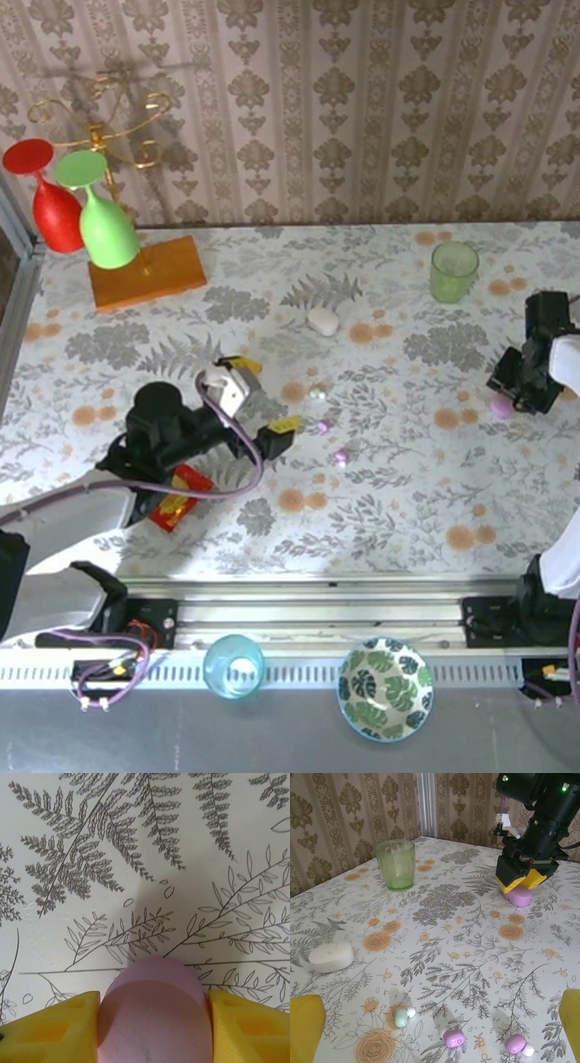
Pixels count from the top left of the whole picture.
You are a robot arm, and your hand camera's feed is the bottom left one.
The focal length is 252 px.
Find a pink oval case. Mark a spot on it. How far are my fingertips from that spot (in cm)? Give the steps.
Where the fingertips would meet: pixel (153, 1004), depth ≈ 9.3 cm
Pink oval case: pixel (154, 1012), depth ≈ 8.0 cm
Ahead = object depth - fingertip depth = 8.0 - 9.3 = -1.3 cm
Right of the fingertips ≈ 0.0 cm
Down from the fingertips ≈ -0.2 cm
Straight-line distance = sqrt(ahead^2 + right^2 + down^2) = sqrt((-1.3)^2 + 0.0^2 + (-0.2)^2) = 1.3 cm
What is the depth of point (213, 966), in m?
0.100
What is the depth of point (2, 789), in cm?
10.1
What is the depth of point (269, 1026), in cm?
7.0
